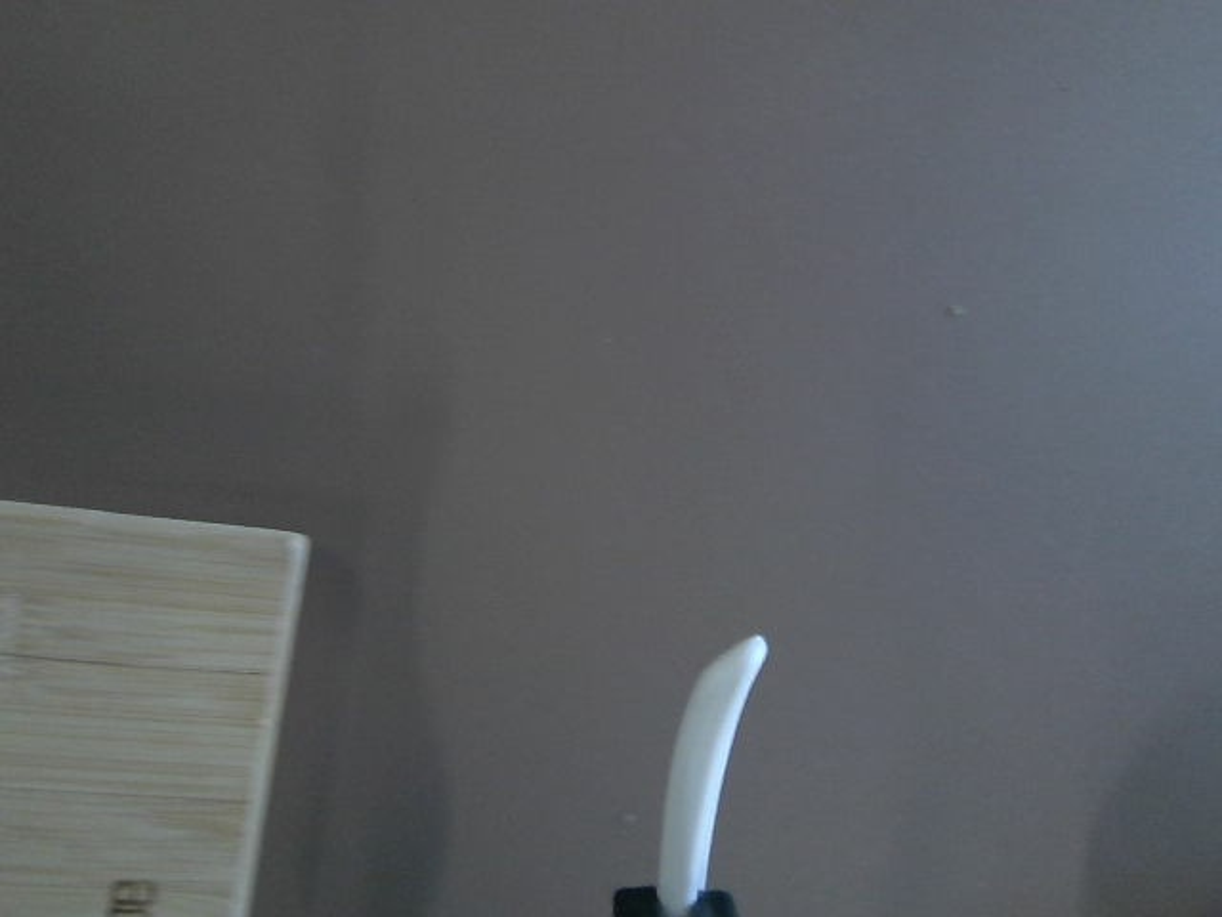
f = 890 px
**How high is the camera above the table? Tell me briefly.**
The camera is at 25.4 cm.

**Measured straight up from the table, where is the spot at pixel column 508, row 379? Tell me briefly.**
Its height is 0.0 cm.

